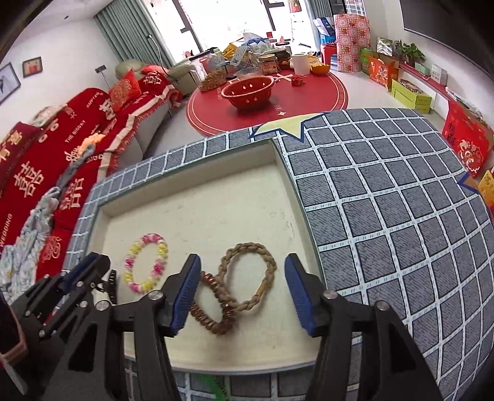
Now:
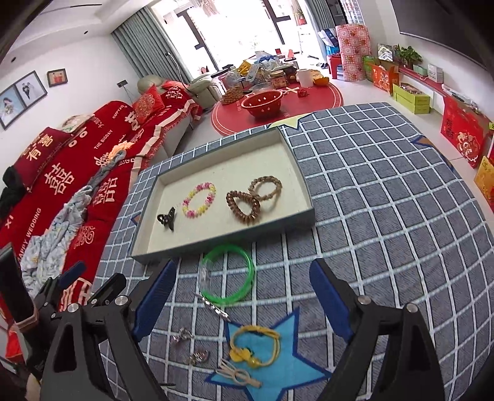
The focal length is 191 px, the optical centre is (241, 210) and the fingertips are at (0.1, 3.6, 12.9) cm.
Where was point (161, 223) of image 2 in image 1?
[99, 291]
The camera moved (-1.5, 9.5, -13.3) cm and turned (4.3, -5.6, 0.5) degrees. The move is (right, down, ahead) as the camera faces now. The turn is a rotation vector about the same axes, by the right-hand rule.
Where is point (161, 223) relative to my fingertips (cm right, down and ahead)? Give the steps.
Match in image 1: (99, 291)
Lens distortion: too large to triangulate
Estimated depth ~ 31.8 cm
Right of the camera ~ -14.3 cm
Down from the camera ~ 2.3 cm
From the fingertips = (right, down, depth) - fingertips = (-14.3, 2.3, 31.8) - (0.1, 3.6, 12.9) = (-14.4, -1.3, 18.9) cm
Between the fingers? no
